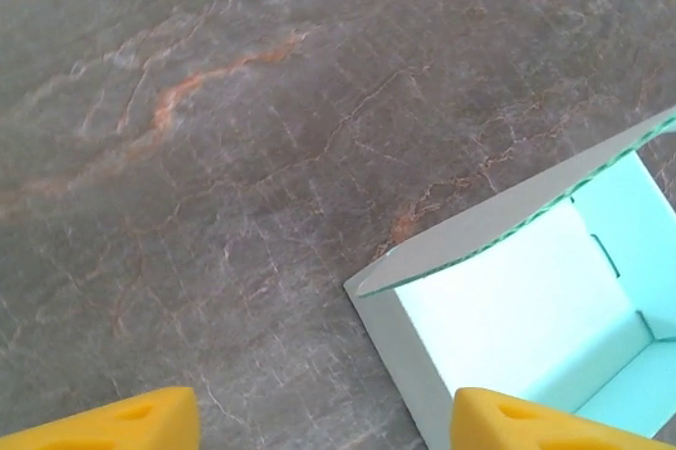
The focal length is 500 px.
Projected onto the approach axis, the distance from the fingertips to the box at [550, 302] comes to 0.131 m.
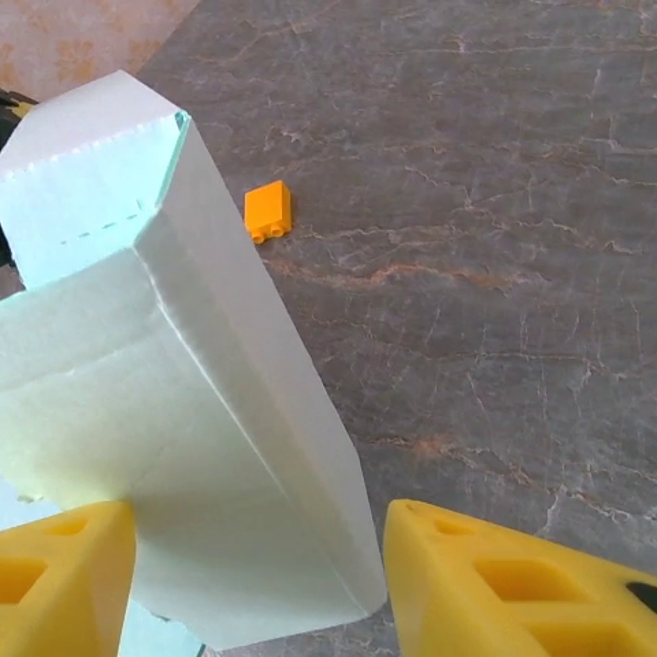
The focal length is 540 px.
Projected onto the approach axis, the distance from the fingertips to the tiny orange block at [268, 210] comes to 0.320 m.
